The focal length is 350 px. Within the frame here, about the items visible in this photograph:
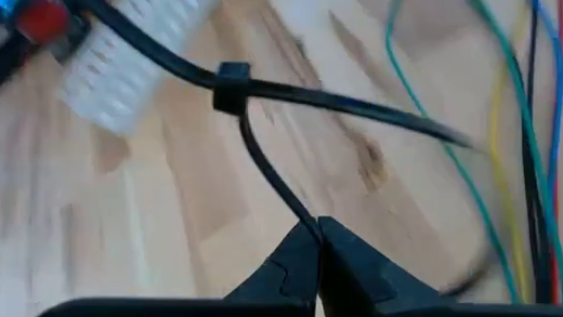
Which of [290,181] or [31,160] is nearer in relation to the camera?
[290,181]

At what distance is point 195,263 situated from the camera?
21.9cm

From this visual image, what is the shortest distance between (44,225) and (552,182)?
367 mm

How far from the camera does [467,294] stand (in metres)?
0.150

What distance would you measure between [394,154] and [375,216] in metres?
0.036

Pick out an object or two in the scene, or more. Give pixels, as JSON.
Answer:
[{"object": "ziptie", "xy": [262, 158]}]

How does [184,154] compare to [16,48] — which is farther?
[16,48]

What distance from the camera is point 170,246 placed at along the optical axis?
234 millimetres

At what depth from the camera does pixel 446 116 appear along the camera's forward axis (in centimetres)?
18.5

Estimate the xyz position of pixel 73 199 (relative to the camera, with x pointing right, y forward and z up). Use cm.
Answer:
(-18.0, 30.2, -3.6)

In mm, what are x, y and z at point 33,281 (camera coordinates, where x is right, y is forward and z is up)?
(-204, 284, -102)

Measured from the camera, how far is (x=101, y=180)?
29.4cm

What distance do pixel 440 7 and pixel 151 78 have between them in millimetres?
236

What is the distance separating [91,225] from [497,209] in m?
0.280

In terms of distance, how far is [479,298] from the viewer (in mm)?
149

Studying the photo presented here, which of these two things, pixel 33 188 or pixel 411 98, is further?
pixel 33 188

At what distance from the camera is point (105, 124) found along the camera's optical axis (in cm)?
30.5

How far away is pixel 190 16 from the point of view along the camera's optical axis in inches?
12.66
